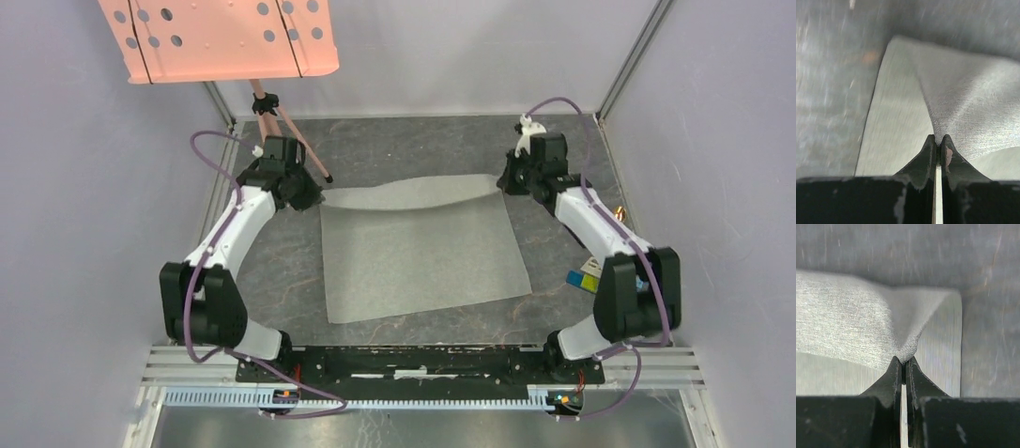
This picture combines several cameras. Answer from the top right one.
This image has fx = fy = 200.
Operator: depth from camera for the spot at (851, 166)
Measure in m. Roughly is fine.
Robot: 0.29 m.
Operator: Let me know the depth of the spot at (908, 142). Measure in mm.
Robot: 297 mm.
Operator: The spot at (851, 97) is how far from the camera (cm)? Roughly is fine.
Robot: 25 cm.
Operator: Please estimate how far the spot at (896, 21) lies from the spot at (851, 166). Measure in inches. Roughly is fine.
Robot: 8 in.
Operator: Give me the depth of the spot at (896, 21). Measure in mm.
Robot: 235 mm.
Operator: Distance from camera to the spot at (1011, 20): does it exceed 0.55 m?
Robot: No.
